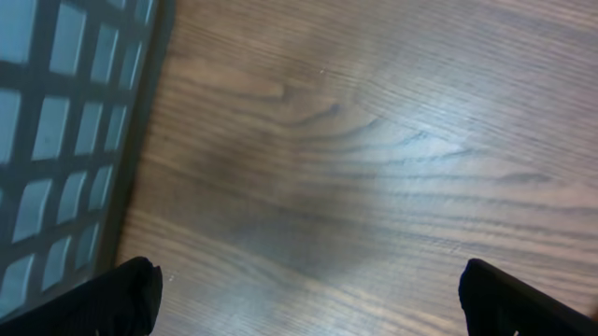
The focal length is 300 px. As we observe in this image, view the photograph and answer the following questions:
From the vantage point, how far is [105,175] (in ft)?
0.57

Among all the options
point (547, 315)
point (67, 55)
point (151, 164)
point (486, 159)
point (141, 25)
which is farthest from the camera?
point (151, 164)

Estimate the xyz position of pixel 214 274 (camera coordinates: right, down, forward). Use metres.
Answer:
(-0.064, 0.080, 0.228)

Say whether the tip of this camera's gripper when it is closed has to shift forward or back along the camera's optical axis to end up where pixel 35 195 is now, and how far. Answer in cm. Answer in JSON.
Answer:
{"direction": "forward", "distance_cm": 3.1}

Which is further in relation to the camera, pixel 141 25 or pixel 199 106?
pixel 199 106

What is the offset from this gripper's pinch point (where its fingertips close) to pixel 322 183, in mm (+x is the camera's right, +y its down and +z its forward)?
(17, -24, 119)

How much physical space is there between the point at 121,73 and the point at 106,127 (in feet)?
0.10

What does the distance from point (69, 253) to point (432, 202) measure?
22.2cm

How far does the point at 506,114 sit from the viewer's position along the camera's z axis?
19.9 centimetres

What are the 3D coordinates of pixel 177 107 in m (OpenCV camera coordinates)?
(-0.088, -0.044, 0.219)

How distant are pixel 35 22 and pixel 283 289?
0.20 meters

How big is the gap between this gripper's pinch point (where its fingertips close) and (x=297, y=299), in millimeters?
143

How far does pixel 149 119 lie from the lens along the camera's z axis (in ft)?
0.73

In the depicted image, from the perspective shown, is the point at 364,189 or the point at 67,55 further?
the point at 364,189

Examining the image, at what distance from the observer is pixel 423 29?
7.84 inches

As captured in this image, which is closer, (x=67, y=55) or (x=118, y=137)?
(x=67, y=55)

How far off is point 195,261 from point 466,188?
0.662 feet

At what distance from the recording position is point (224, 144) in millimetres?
218

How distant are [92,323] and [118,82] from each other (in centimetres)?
13.1

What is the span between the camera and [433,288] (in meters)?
0.21

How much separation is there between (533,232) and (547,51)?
11.9 cm

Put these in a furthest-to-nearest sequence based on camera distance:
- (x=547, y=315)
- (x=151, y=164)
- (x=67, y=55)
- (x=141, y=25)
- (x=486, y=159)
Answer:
(x=151, y=164)
(x=486, y=159)
(x=141, y=25)
(x=67, y=55)
(x=547, y=315)

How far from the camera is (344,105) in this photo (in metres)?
0.21

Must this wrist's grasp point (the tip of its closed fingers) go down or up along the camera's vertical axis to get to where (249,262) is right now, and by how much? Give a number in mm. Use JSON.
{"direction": "down", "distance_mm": 36}

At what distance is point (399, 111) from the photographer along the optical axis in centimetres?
20.5

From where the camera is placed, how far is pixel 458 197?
0.678 feet

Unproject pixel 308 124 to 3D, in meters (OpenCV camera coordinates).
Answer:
(0.006, -0.031, 0.212)
